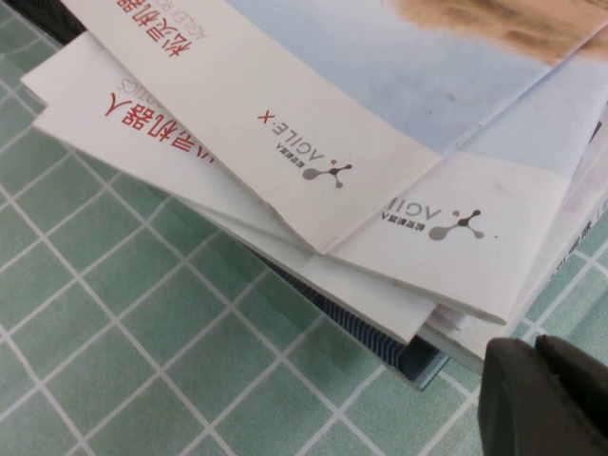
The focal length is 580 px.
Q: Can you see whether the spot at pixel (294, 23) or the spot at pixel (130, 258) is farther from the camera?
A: The spot at pixel (130, 258), I'd say.
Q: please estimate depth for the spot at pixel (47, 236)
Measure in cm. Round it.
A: Somewhere near 36 centimetres.
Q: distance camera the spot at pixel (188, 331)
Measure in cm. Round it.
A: 32 centimetres.
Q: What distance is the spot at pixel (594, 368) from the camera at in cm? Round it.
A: Somewhere near 10 centimetres.
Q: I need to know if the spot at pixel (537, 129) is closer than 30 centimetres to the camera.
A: yes
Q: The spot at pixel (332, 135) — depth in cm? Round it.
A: About 22 centimetres.
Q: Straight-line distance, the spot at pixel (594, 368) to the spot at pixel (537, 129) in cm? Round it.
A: 13 centimetres
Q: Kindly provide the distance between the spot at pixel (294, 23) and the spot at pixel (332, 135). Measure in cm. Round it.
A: 7 centimetres
